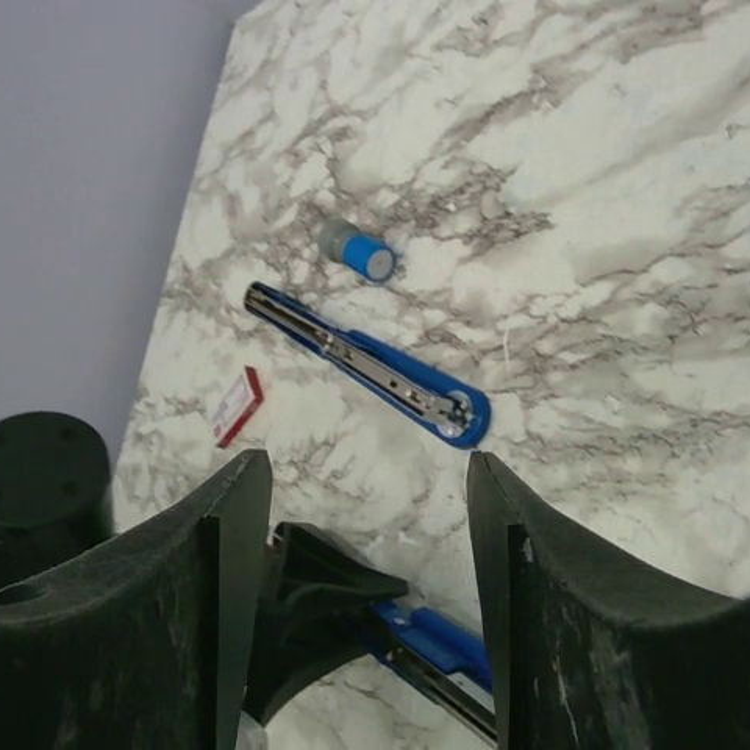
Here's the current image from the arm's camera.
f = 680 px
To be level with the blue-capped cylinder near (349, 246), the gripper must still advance 0.311 m.
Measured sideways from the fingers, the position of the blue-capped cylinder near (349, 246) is 0.028 m to the left.
